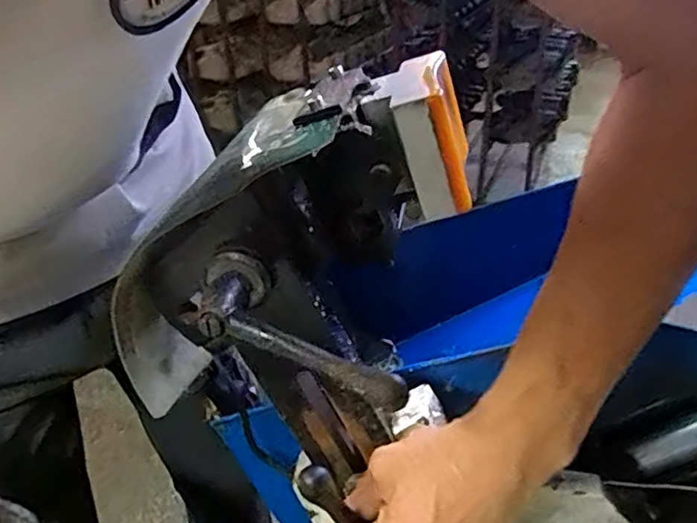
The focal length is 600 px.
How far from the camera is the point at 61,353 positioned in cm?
53.7

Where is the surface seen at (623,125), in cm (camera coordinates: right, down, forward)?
(14.3, -7.1, 31.0)

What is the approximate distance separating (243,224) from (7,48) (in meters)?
0.204

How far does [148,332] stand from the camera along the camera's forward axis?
0.410m

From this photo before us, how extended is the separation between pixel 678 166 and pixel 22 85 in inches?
11.52

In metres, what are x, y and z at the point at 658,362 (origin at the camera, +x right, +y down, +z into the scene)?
(0.200, 0.065, 0.384)

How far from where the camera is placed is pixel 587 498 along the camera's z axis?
43.1 cm

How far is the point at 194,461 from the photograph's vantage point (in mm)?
699

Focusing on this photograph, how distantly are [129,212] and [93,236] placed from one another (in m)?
0.033

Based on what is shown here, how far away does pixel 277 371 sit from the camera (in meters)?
0.395

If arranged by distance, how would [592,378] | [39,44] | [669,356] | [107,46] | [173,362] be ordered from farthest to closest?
[173,362] > [669,356] > [592,378] > [107,46] > [39,44]

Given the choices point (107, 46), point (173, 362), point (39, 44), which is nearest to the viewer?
point (39, 44)

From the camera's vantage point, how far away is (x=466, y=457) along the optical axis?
0.338 meters

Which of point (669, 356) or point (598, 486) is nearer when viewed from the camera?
point (669, 356)

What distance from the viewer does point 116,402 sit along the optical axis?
146.2 centimetres

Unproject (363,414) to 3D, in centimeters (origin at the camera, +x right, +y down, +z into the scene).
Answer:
(1.0, 10.1, 39.3)

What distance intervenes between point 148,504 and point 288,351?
3.863 feet

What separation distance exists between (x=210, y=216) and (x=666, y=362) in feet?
1.008

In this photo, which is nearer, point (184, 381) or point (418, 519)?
point (418, 519)

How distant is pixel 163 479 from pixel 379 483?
1141mm

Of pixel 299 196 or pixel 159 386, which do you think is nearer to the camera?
pixel 299 196

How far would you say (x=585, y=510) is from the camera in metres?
0.437

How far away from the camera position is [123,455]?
1363 millimetres
